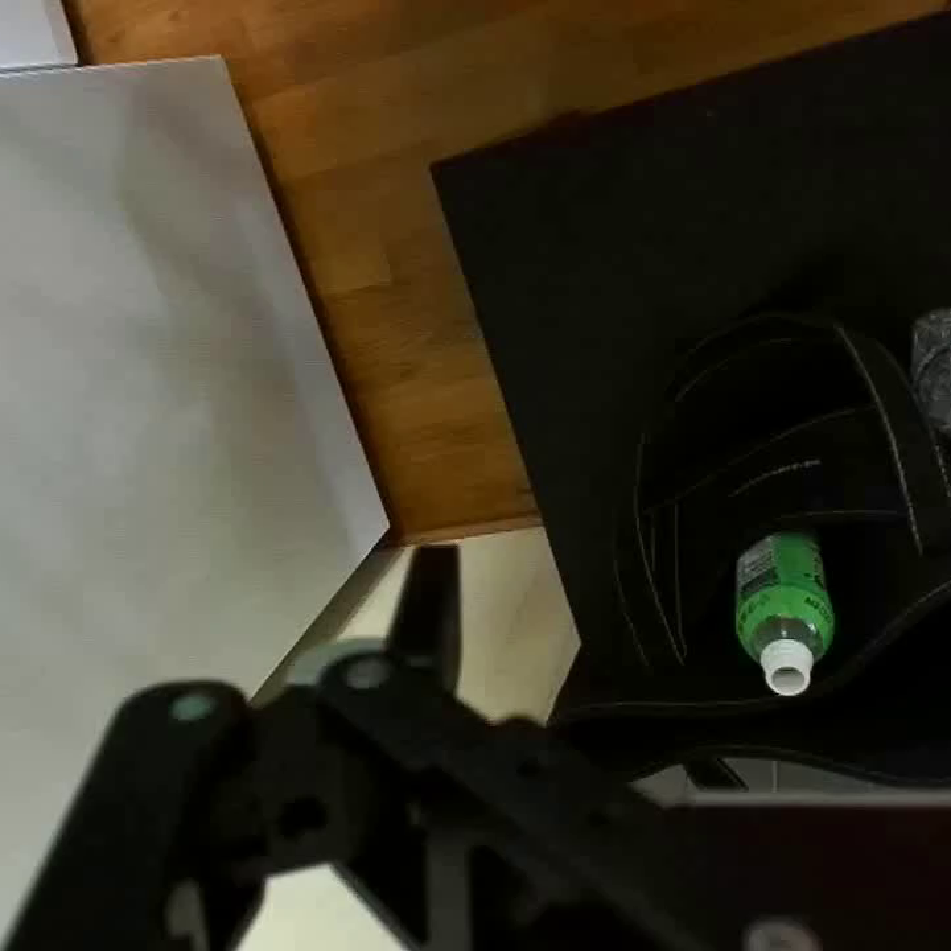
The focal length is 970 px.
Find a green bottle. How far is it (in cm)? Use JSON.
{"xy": [783, 593], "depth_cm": 64.7}
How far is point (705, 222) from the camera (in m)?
0.841
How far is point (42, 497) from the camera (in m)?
0.912
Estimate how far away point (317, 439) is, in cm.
137.7
